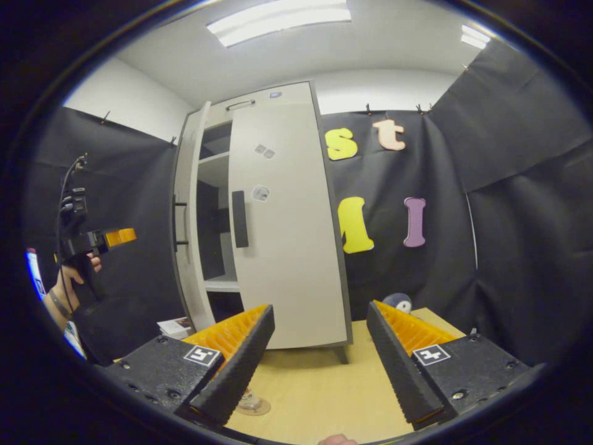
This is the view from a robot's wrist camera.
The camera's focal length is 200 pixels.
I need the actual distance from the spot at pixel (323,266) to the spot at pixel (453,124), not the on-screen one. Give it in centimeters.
111.8 cm.

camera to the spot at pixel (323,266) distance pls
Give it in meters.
0.458 m.

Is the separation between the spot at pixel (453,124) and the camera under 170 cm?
Yes.

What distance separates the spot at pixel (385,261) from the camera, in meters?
0.962 m.

